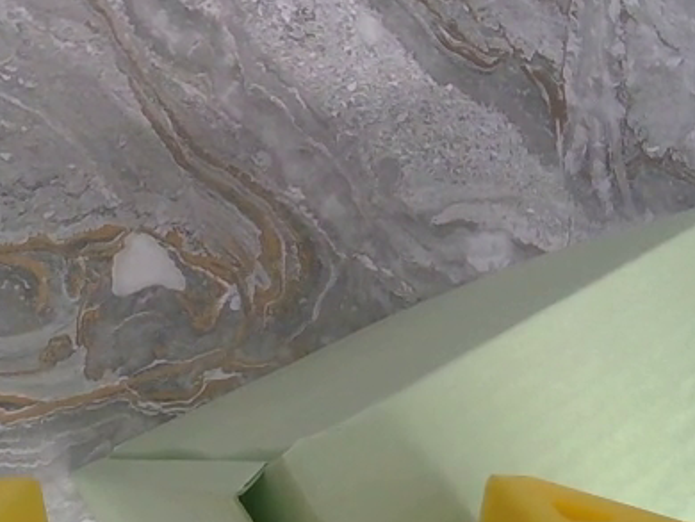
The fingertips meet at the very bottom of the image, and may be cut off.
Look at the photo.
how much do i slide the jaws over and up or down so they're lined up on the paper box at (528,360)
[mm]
Right: 43 mm, up: 8 mm
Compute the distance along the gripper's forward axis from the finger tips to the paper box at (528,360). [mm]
Approx. 25 mm
